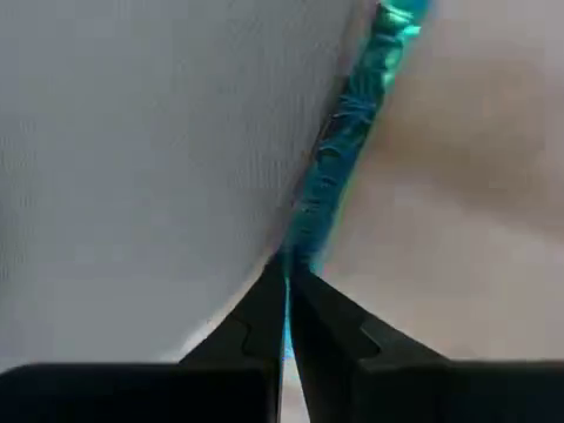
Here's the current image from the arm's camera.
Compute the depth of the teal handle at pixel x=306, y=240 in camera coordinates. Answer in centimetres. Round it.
I'd say 11 centimetres.
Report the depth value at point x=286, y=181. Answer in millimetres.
Somewhere near 104 millimetres.
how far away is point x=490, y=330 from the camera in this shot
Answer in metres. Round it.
Looks like 0.12 metres.
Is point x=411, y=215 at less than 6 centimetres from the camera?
no
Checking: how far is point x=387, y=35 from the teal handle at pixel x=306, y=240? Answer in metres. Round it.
Straight line: 0.06 metres.
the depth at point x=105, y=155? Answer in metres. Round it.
0.10 metres from the camera.
